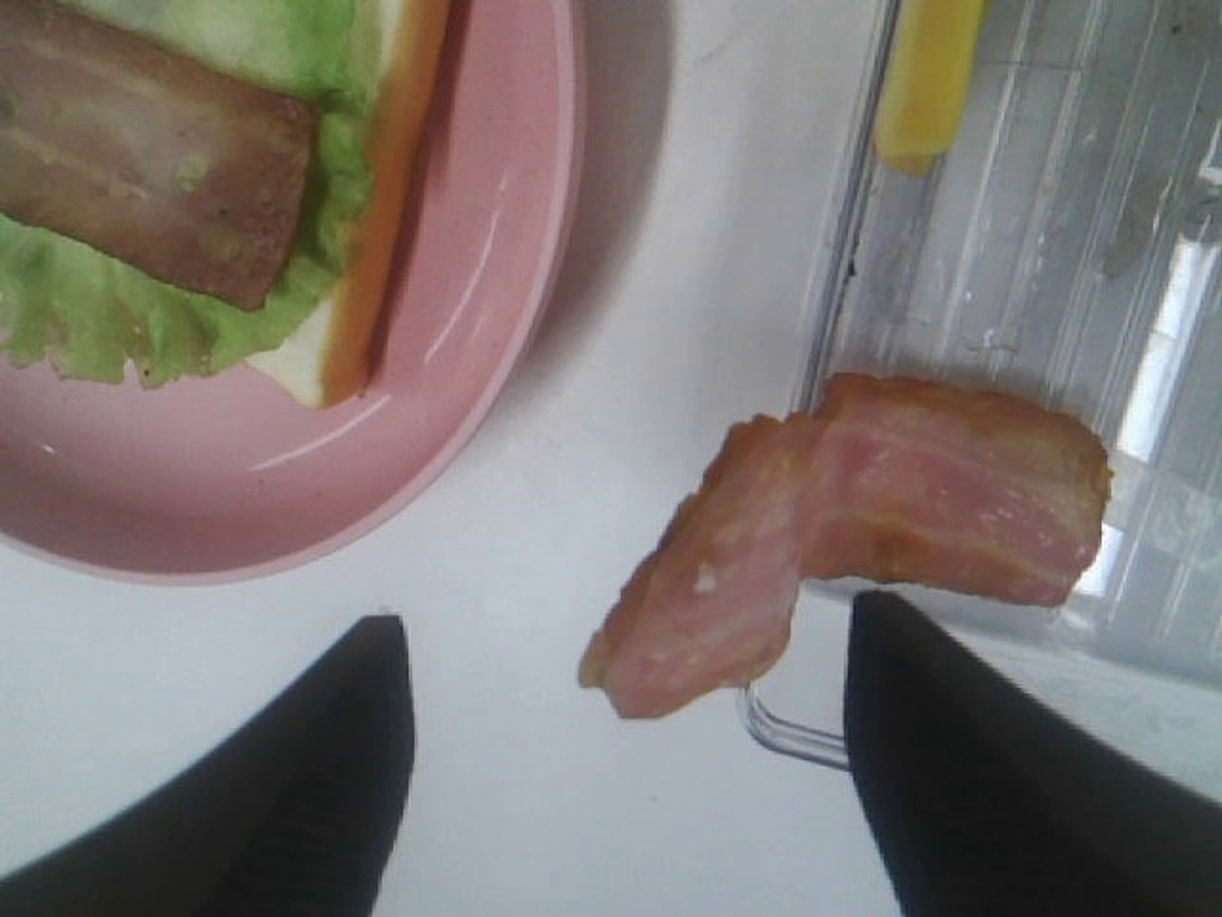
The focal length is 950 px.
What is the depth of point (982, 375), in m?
0.19
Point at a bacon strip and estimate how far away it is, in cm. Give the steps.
Position in the image: (159, 161)
Edges: (96, 247), (173, 56)
Size in pixels = √((173 − 96)² + (247 − 56)²) = 206 px
Real size ≈ 4.1 cm
Depth = focal length × real size / size in pixels = 950 × 4.1 / 206 = 18.9 cm
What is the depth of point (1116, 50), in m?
0.17
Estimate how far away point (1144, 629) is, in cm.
19.6
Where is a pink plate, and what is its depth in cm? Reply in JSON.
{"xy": [201, 478], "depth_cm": 22.8}
